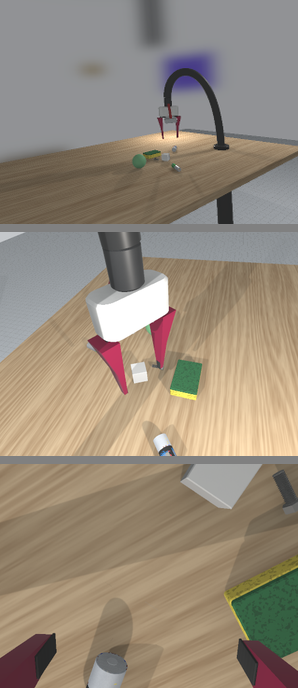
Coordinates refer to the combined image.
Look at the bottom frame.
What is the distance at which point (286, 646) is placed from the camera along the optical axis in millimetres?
187

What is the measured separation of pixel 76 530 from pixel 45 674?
0.419 ft

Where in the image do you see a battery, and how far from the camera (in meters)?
(106, 674), 0.195 meters

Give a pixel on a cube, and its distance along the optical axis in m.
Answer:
[222,478], 0.150 m

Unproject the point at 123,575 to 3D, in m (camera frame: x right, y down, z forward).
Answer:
(-0.019, 0.000, 0.200)

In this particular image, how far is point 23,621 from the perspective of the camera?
212mm

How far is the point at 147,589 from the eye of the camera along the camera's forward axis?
0.203 metres

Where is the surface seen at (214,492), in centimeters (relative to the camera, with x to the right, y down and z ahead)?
(3.8, -4.8, 15.2)

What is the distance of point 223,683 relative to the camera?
0.227 metres

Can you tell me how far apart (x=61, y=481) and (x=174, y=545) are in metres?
0.092

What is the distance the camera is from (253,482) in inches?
7.13

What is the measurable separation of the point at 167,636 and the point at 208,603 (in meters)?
0.043

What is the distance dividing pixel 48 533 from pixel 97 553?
39 millimetres

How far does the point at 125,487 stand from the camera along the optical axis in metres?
0.183

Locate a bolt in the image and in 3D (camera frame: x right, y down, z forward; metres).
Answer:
[288, 493], at (0.093, -0.055, 0.174)

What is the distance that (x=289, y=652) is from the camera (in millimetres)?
188

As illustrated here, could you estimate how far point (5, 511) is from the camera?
0.188 meters
